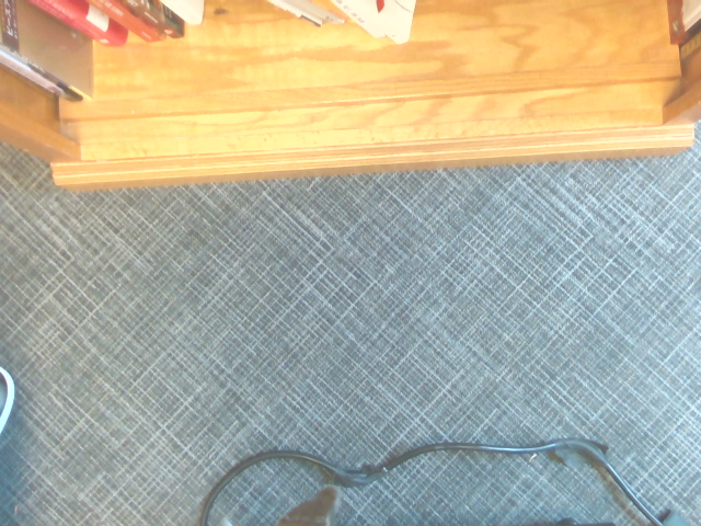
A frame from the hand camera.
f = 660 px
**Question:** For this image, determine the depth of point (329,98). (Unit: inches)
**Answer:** 32.9 in.

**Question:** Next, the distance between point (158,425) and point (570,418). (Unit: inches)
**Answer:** 22.0 in.

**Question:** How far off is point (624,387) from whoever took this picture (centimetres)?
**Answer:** 89.7 cm.

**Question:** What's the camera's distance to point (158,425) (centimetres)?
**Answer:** 91.9 cm.

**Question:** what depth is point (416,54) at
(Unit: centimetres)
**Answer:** 82.6 cm.

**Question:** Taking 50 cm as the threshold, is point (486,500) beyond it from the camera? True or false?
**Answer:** True.

